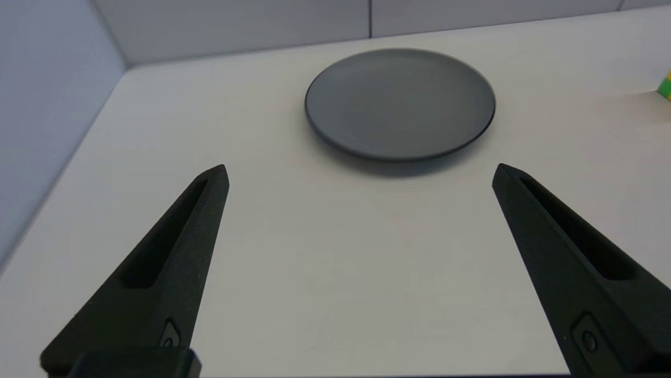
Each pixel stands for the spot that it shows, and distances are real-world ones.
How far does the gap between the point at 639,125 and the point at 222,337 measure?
1.593 feet

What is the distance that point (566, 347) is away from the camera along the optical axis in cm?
8.2

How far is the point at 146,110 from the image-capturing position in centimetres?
49.5

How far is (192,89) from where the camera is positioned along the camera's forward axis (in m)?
0.522

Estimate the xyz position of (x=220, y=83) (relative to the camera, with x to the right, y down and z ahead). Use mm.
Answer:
(-171, -156, 526)

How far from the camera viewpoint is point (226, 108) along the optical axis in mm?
482

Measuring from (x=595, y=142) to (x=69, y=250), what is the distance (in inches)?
21.93

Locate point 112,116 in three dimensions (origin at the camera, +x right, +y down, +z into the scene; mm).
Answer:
(-312, -101, 493)

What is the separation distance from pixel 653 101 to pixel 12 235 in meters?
0.728

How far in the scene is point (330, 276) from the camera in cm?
30.0

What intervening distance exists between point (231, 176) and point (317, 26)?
0.307 m

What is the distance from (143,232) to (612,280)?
372mm

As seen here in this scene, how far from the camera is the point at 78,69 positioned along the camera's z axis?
18.56 inches

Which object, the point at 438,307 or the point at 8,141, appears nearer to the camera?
the point at 438,307

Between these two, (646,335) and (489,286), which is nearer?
(646,335)

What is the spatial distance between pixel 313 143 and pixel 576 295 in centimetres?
35.7

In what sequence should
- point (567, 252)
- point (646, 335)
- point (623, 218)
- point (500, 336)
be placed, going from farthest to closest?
1. point (623, 218)
2. point (500, 336)
3. point (567, 252)
4. point (646, 335)

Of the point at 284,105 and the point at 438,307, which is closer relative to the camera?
the point at 438,307

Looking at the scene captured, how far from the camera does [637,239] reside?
0.977 ft

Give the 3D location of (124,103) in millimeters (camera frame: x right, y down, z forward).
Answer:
(-307, -124, 513)

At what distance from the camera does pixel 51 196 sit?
39.7 cm

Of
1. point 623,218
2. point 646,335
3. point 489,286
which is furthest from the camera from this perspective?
point 623,218

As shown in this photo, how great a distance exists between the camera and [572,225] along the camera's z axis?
9.0cm
